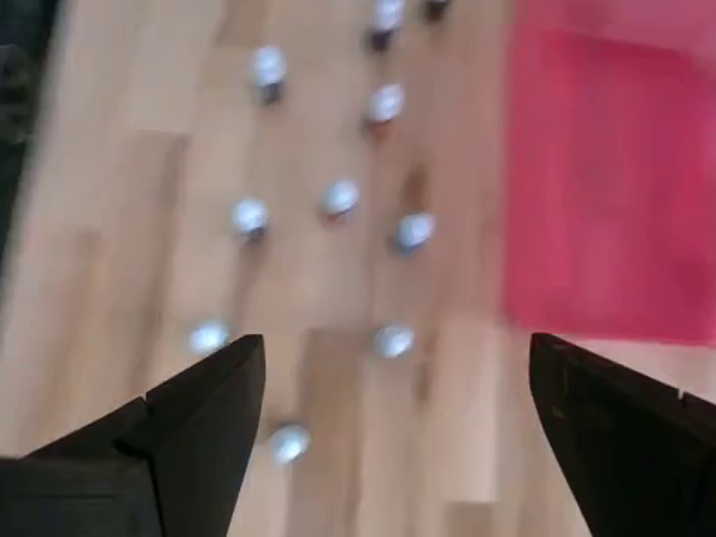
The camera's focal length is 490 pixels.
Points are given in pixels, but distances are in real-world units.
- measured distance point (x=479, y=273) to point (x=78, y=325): 10.1 inches.
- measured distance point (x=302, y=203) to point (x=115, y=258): 4.8 inches.
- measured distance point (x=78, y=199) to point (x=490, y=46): 12.2 inches.
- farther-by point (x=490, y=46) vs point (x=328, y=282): 2.0 inches.
